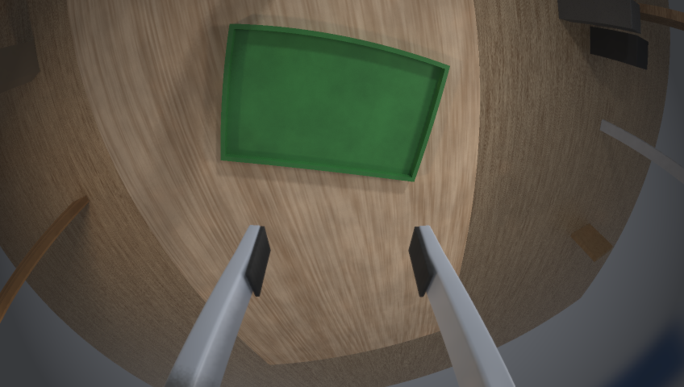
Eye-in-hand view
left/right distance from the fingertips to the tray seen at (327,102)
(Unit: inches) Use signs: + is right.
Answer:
-0.5
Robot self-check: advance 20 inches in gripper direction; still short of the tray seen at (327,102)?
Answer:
No.
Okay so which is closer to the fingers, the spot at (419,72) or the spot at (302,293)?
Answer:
spot at (419,72)
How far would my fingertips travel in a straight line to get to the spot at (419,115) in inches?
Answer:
8.9
